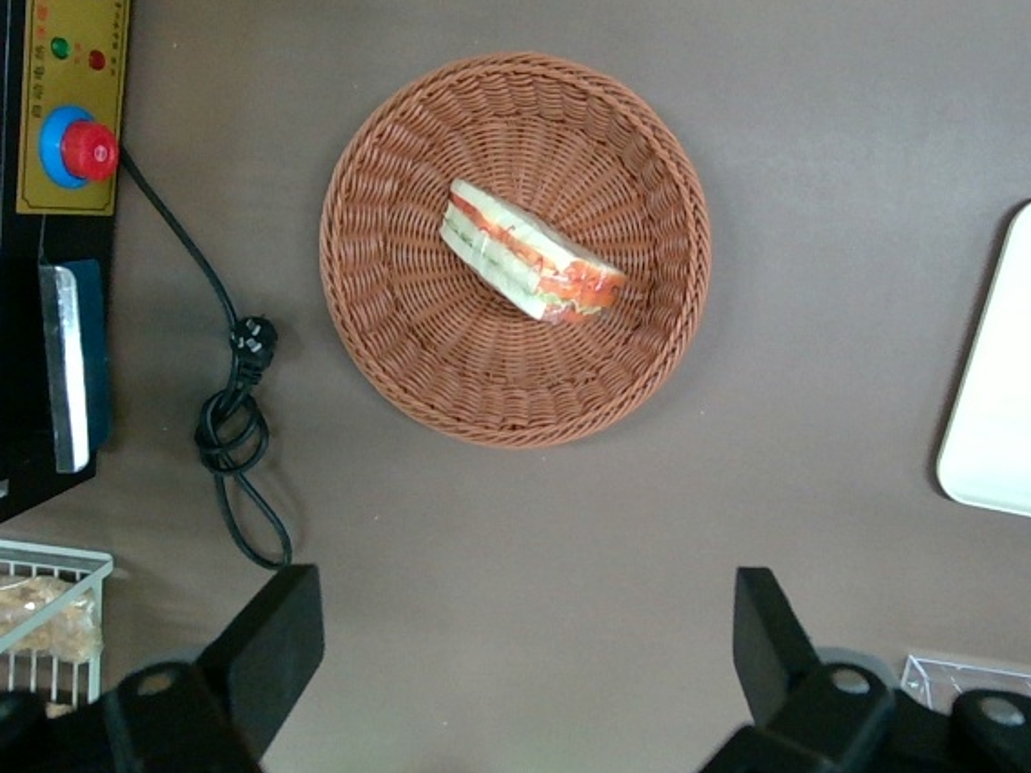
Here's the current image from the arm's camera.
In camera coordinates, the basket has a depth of 23.0in.
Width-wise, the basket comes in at 11.5in.
